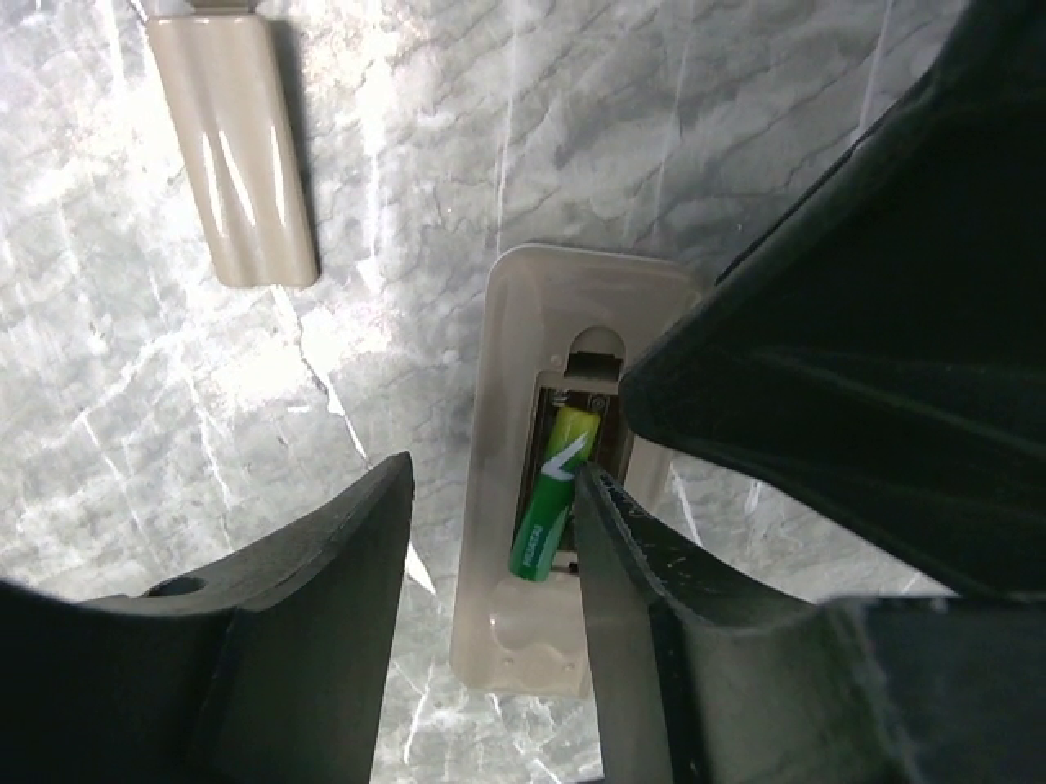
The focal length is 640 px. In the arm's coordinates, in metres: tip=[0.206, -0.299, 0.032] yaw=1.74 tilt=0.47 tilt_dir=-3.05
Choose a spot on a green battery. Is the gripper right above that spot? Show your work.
Green battery: pixel (572, 440)
Going straight down, the gripper lands at: (495, 466)
Error right in the picture ≈ 0.018 m
Error up in the picture ≈ 0.008 m
Picture right, in the arm's axes = (cos(yaw), sin(yaw)) = (cos(1.74), sin(1.74)) = (-0.168, 0.986)
Picture up, in the arm's axes = (-sin(yaw), cos(yaw)) = (-0.986, -0.168)
Move = error right · picture right + error up · picture up = 0.018 · (-0.168, 0.986) + 0.008 · (-0.986, -0.168) = (-0.011, 0.016) m
New position = tip + move = (0.206, -0.299) + (-0.011, 0.016) = (0.195, -0.283) m
Distance to move = √((-0.011)² + 0.016²) = 0.019 m
Lined up (within 0.02 m)? 0.019 < 0.02, so yes
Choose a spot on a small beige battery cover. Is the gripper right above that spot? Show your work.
Small beige battery cover: pixel (216, 56)
Going straight down, the gripper lands at: (495, 466)
Error right in the picture ≈ -0.054 m
Error up in the picture ≈ 0.087 m
Picture right, in the arm's axes = (cos(yaw), sin(yaw)) = (cos(1.74), sin(1.74)) = (-0.168, 0.986)
Picture up, in the arm's axes = (-sin(yaw), cos(yaw)) = (-0.986, -0.168)
Move = error right · picture right + error up · picture up = -0.054 · (-0.168, 0.986) + 0.087 · (-0.986, -0.168) = (-0.077, -0.068) m
New position = tip + move = (0.206, -0.299) + (-0.077, -0.068) = (0.129, -0.367) m
Distance to move = √((-0.077)² + (-0.068)²) = 0.103 m
Lined up (within 0.02 m)? 0.103 ≥ 0.02, so no
